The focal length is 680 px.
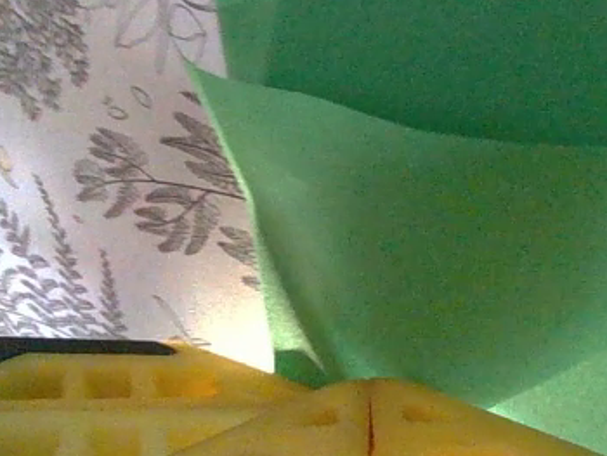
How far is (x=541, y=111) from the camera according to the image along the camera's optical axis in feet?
0.243

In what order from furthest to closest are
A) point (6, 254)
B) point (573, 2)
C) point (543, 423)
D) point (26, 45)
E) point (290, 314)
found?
1. point (6, 254)
2. point (26, 45)
3. point (290, 314)
4. point (543, 423)
5. point (573, 2)

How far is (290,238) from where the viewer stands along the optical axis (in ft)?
0.362

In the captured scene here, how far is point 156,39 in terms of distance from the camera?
4.63 inches

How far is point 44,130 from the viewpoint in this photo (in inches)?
6.30

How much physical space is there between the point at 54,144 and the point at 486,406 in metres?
0.113

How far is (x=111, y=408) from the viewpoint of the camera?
4.28 inches

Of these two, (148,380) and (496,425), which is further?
(148,380)

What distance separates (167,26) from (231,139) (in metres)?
0.023

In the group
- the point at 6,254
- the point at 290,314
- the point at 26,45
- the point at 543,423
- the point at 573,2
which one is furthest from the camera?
the point at 6,254

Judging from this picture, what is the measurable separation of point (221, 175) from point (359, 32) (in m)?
0.043

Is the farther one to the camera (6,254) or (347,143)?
(6,254)

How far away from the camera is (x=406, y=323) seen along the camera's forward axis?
99 mm

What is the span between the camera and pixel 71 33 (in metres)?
0.136

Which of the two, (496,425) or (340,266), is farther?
(340,266)

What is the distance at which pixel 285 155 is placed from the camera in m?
0.104

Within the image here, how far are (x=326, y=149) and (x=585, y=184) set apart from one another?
0.038 m

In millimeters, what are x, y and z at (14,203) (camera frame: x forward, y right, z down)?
(187, -76, -7)

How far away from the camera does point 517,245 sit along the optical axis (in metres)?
0.082

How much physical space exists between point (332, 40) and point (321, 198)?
0.078ft

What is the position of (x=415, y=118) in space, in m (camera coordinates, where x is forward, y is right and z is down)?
(0.086, 0.015, -0.014)

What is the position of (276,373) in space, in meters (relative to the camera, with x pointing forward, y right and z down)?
(0.129, -0.005, 0.027)

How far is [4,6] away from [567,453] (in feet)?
0.469
